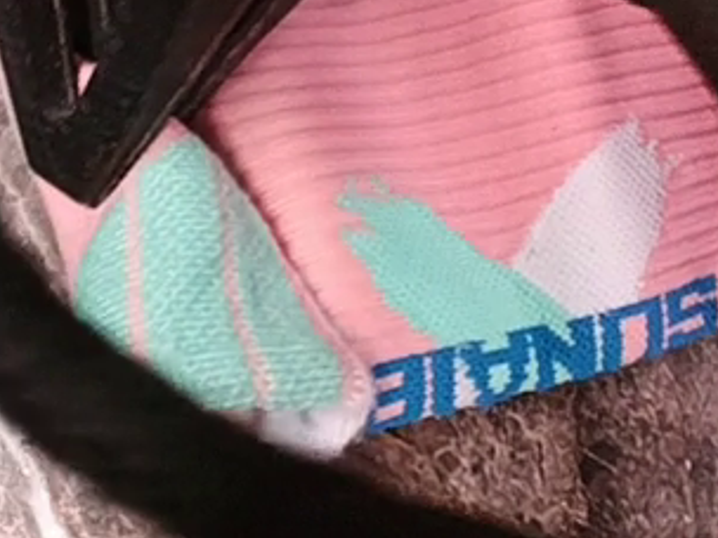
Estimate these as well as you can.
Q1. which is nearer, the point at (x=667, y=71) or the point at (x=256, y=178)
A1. the point at (x=256, y=178)

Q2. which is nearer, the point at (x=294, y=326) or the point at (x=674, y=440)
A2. the point at (x=294, y=326)

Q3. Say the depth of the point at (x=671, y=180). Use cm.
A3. approx. 15.4cm

